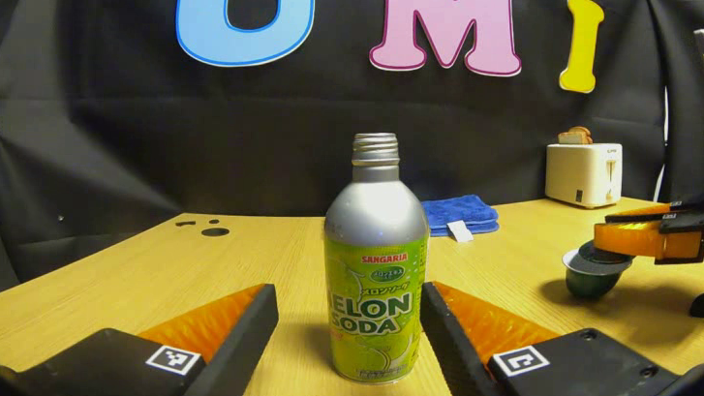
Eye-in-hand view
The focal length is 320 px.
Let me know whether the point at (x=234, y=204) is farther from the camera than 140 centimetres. No
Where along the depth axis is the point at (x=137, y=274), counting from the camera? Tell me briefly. Maybe 32.5 centimetres.
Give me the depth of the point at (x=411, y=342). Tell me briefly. Looks like 17.6 centimetres.
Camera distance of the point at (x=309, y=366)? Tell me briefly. Estimated at 20.5 centimetres.
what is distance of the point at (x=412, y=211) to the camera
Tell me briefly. Close to 16.1 centimetres.
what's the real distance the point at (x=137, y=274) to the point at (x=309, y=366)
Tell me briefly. Close to 27.3 centimetres.
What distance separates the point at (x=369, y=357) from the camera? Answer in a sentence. I'd say 17.0 centimetres.
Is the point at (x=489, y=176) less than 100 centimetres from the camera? Yes
